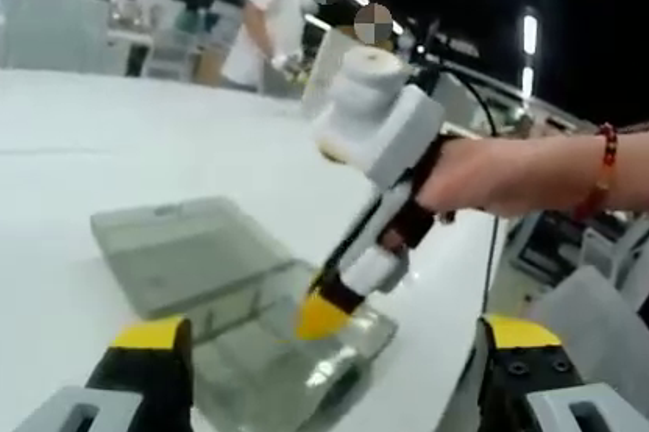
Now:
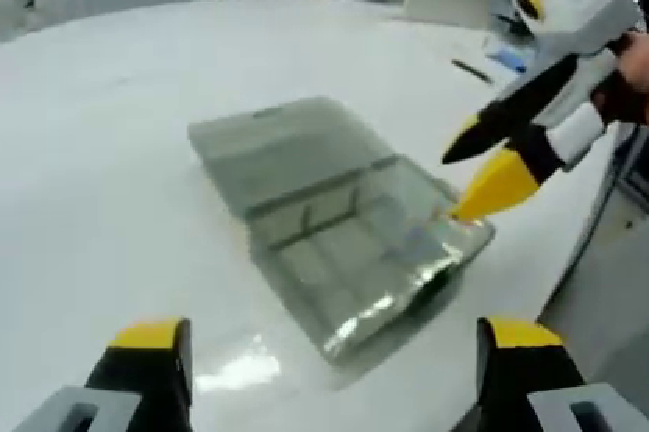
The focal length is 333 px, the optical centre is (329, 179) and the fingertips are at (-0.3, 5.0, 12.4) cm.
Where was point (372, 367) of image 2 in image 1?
out of view
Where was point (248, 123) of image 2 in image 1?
[150, 220]
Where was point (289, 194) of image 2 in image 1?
[193, 297]
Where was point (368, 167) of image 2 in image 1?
[268, 271]
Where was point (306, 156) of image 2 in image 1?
[207, 258]
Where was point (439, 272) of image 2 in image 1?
[348, 368]
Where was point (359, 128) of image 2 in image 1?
[257, 232]
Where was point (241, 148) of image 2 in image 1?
[143, 245]
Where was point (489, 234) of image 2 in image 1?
[391, 328]
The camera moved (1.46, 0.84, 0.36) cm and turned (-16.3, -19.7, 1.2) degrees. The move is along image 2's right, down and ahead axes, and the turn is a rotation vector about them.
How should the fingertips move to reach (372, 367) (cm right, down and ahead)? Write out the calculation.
In image 1: out of view, so can't triangulate
Depth by eye ≈ 19.4 cm
Right of the camera ≈ 2.8 cm
Down from the camera ≈ 12.4 cm
From the fingertips = (right, down, depth) − fingertips = (2.8, 12.4, 19.4) − (-0.3, 5.0, 12.4) = (3.1, 7.4, 7.0) cm
Between the fingers? no
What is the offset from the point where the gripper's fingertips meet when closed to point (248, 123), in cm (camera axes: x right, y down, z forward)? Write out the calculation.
In image 1: (150, 220)
Lens distortion: too large to triangulate
Depth by eye ≈ 32.0 cm
Right of the camera ≈ -8.0 cm
Down from the camera ≈ -5.5 cm
From the fingertips = (right, down, depth) − fingertips = (-8.0, -5.5, 32.0) − (-0.3, 5.0, 12.4) = (-7.7, -10.5, 19.6) cm
Between the fingers? no
